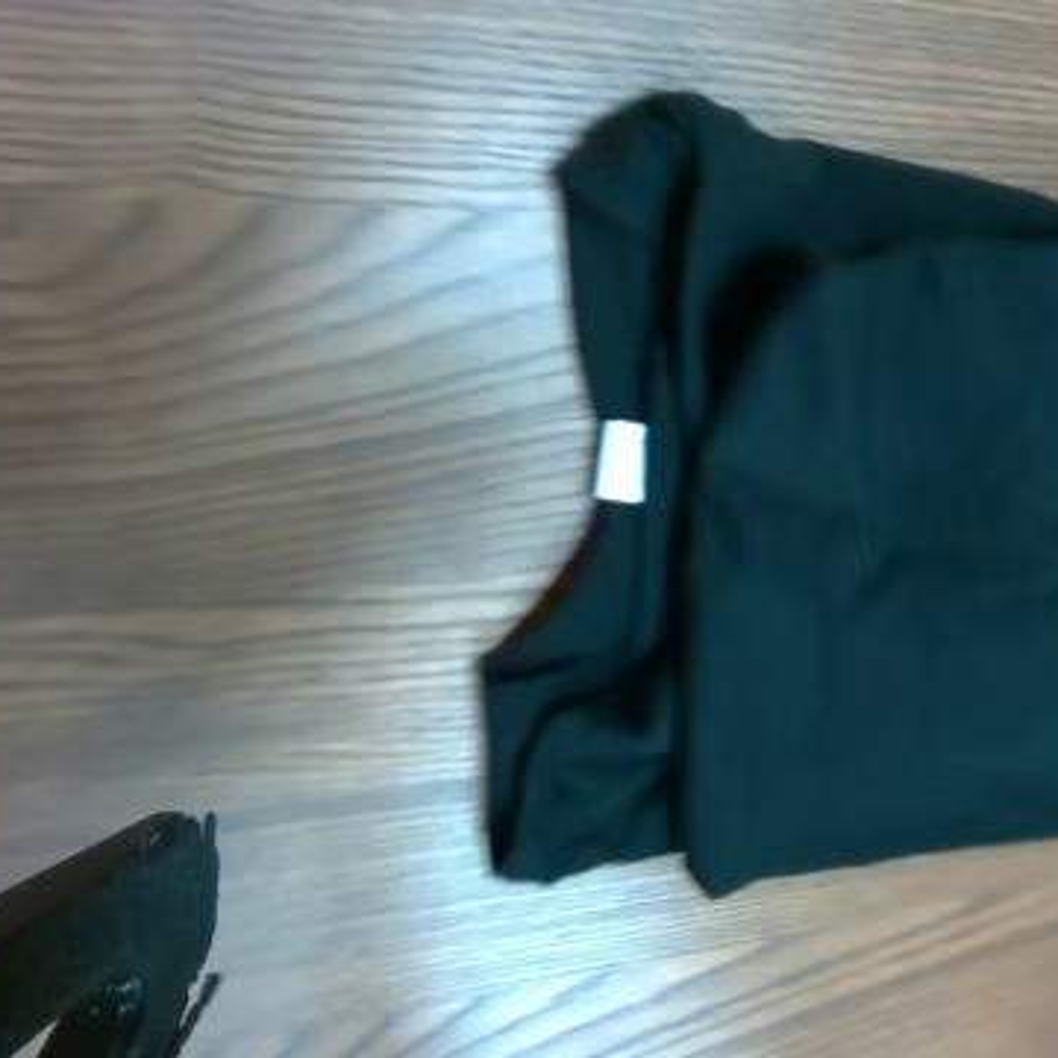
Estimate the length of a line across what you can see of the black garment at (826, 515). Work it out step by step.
True span ≈ 25.3 cm
Endpoints: (781, 872), (872, 155)
Apparent span = √((872 − 781)² + (872 − 155)²) = 723 px
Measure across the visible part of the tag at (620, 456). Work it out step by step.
True span ≈ 2.6 cm
Endpoints: (620, 421), (620, 501)
Apparent span = 501 − 421 = 80 px
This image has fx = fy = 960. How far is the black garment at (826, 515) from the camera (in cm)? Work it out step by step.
Distance = focal length × true span / apparent span = 960 × 25.3 / 723 = 33.6 cm
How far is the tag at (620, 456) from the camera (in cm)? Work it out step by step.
Distance = focal length × true span / apparent span = 960 × 2.6 / 80 = 31.2 cm
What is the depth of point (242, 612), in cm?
30.3
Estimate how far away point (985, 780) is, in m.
0.368
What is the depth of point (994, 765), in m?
0.368
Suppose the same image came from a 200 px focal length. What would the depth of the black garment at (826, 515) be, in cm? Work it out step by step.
Distance = focal length × true span / apparent span = 200 × 25.3 / 723 = 7.0 cm
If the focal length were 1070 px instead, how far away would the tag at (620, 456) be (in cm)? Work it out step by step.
Distance = focal length × true span / apparent span = 1070 × 2.6 / 80 = 34.8 cm
